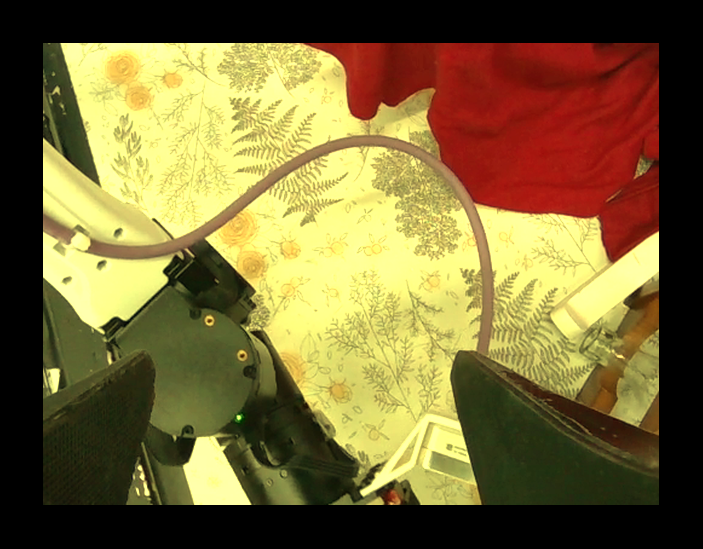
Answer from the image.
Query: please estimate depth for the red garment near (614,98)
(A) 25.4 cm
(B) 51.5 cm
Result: (B)
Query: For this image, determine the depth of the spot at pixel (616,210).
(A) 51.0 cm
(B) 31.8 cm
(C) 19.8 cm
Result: (A)
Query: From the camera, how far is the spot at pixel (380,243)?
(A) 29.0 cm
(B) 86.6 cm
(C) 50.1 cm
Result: (C)
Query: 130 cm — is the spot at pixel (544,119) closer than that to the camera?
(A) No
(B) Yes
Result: (B)
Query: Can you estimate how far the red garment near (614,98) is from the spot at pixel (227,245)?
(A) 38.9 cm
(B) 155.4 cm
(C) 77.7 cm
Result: (A)
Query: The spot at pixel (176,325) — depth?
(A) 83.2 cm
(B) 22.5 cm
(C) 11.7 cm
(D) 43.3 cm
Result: (B)
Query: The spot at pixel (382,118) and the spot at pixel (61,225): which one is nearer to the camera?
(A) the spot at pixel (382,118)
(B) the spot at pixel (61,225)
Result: (B)
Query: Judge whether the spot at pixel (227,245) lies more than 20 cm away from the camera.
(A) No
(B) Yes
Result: (B)
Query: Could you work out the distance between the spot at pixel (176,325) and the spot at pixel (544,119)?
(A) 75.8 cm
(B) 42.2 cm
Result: (B)
